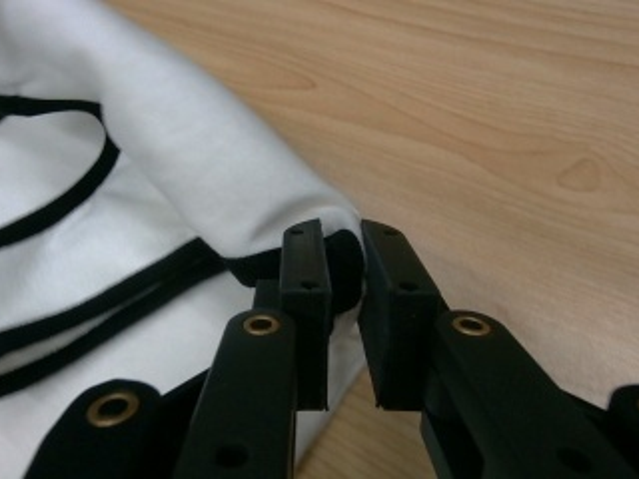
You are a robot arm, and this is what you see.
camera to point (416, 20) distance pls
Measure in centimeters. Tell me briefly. 19.5 cm, roughly.
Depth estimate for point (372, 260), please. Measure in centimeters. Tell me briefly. It's about 9.2 cm away.
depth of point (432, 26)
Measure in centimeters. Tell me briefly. About 19.2 cm from the camera.
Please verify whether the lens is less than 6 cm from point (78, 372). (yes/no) no
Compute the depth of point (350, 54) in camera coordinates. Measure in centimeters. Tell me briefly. It's about 19.0 cm away.
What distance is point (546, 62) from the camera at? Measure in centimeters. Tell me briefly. 17.4 cm or so.
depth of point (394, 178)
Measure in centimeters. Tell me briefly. Depth: 15.7 cm.
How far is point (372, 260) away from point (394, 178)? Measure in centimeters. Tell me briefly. Around 7.2 cm.
